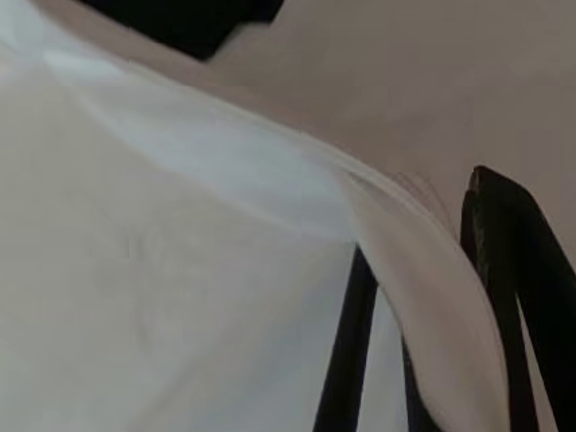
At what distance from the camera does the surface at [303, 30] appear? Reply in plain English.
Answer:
Looks like 60.1 cm.
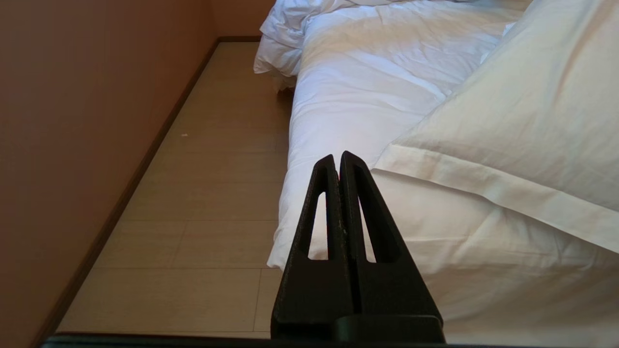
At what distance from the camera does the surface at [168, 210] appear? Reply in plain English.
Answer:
Looks like 125.7 cm.
